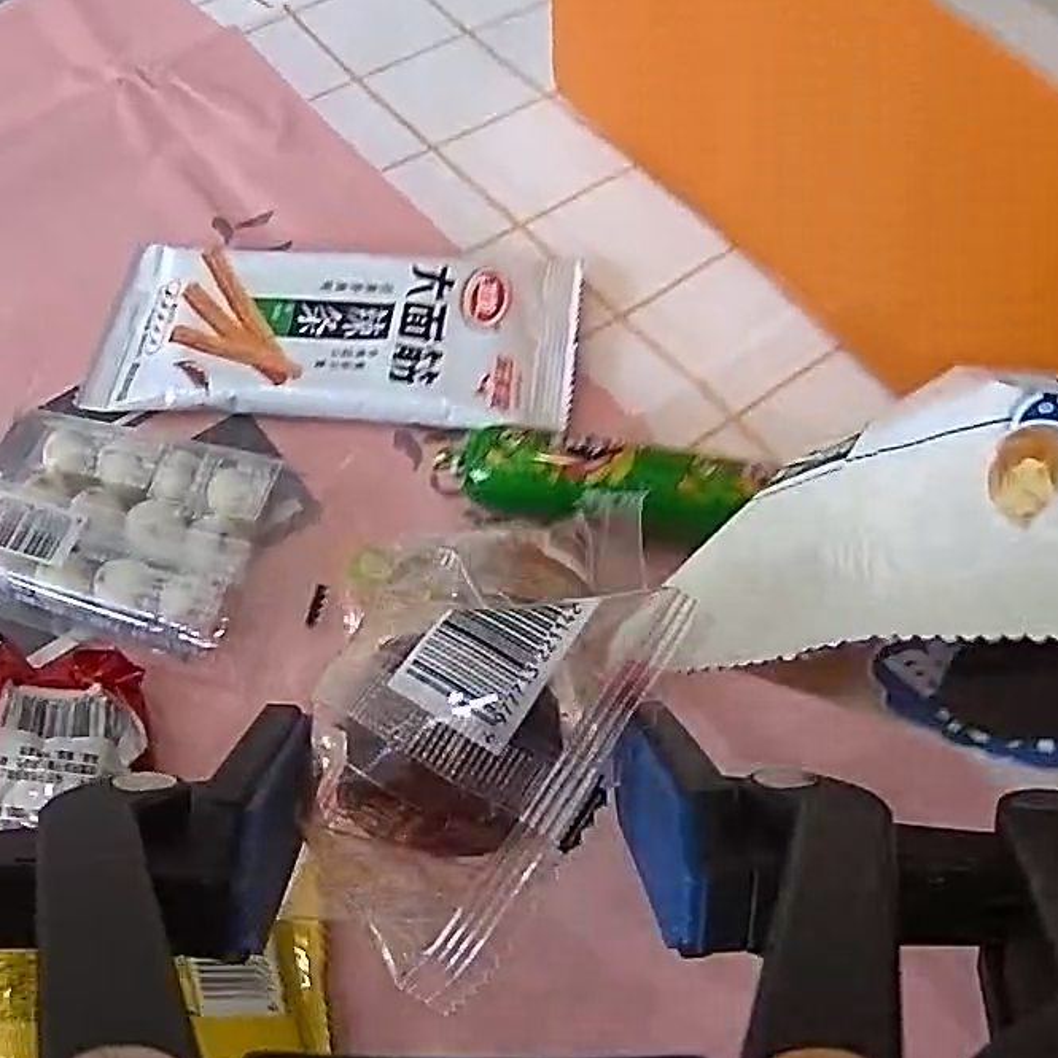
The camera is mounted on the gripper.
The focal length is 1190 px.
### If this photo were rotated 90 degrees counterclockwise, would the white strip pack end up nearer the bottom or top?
bottom

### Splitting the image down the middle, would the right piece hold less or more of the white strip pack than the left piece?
less

